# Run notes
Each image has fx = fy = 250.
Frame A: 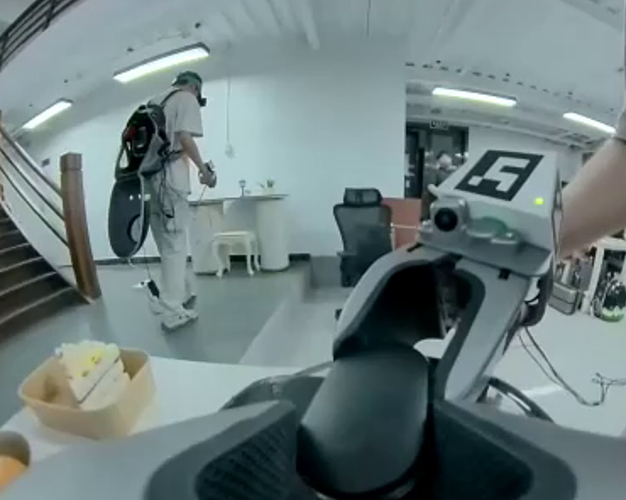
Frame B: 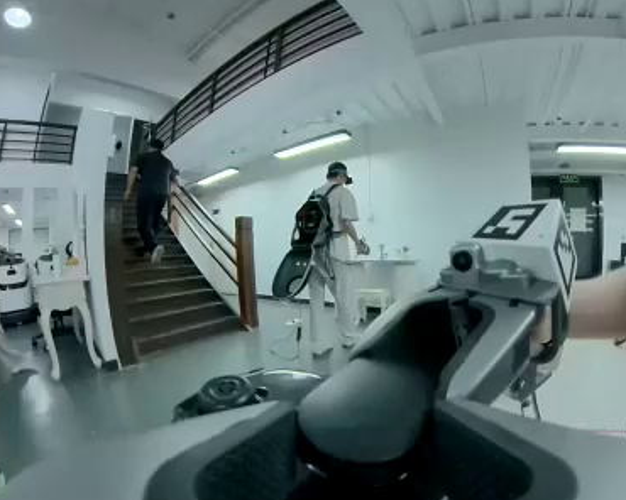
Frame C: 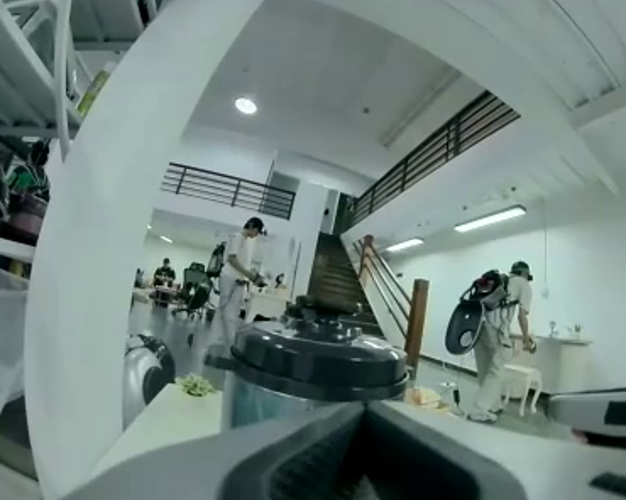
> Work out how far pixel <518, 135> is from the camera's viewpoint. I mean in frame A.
About 4.05 metres.
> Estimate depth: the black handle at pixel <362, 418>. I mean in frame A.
About 0.09 metres.
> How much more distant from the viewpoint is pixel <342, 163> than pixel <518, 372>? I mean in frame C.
About 5.06 metres.
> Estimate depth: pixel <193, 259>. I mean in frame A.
About 2.62 metres.
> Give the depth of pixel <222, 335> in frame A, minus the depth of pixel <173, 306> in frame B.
-1.26 metres.
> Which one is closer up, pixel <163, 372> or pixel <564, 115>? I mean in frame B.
Pixel <163, 372>.
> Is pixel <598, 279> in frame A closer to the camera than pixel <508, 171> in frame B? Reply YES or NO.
YES.
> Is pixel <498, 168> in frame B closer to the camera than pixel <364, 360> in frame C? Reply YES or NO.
NO.
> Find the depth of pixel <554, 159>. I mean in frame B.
About 2.85 metres.
